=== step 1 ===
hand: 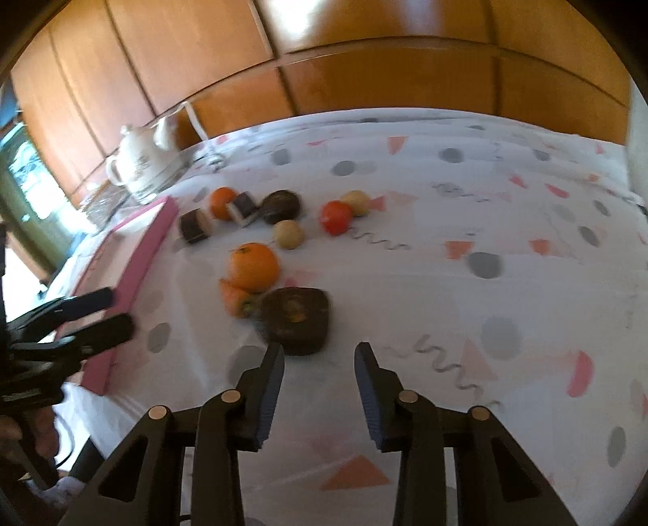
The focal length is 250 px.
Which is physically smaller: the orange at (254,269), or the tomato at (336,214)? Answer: the tomato
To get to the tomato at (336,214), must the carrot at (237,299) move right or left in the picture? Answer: right
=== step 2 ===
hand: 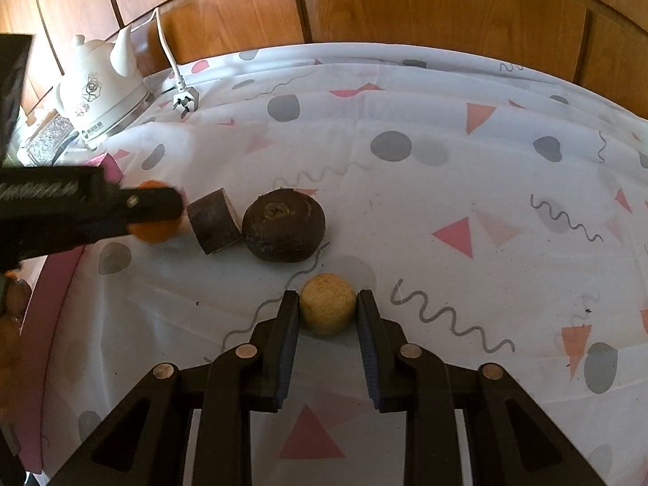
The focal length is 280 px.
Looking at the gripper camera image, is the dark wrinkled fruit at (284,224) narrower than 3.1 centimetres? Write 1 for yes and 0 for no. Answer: 0
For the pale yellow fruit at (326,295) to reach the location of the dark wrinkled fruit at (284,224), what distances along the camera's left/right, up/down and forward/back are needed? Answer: left: 2 centimetres, then up: 3 centimetres, then forward: 2 centimetres
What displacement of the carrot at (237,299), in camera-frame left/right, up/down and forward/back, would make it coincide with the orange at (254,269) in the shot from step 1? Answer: right: 1 centimetre, then up: 2 centimetres, then forward: 1 centimetre
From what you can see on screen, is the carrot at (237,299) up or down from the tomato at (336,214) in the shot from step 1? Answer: down
